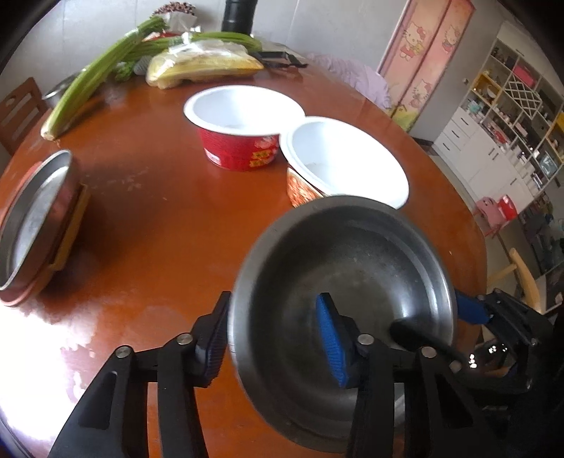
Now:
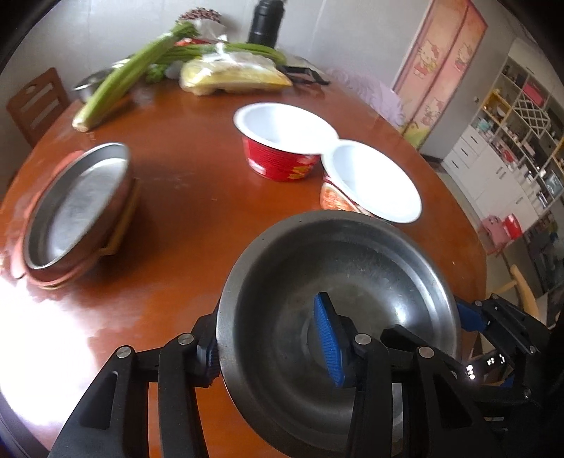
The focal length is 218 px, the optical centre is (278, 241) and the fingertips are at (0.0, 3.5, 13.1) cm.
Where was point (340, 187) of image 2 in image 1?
[301, 172]
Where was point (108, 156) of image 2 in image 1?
[61, 164]
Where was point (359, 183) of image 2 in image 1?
[335, 167]
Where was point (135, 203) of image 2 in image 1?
[80, 212]
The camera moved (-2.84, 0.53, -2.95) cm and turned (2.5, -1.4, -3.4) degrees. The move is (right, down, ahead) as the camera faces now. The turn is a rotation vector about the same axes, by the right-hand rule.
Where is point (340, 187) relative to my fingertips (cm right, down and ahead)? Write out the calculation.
Same point in image 1: (301, 172)
Lens distortion: too large to triangulate
Depth by eye: about 15.9 cm
Right of the camera: about 4.8 cm
Down from the camera: about -4.1 cm
From the fingertips = (right, down, depth) - fingertips = (4.8, -4.1, 15.9) - (0.0, 3.5, 13.1) = (4.8, -7.6, 2.8) cm
Would closing now pinch that exact spot? no
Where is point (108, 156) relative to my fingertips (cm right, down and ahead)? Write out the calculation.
Same point in image 1: (61, 164)
Lens distortion: too large to triangulate
Depth by eye: about 15.6 cm
Right of the camera: about -17.0 cm
Down from the camera: about -8.5 cm
From the fingertips = (right, down, depth) - fingertips = (-17.0, -8.5, 15.6) - (0.0, 3.5, 13.1) = (-17.0, -12.0, 2.5) cm
Would closing now pinch that exact spot? no
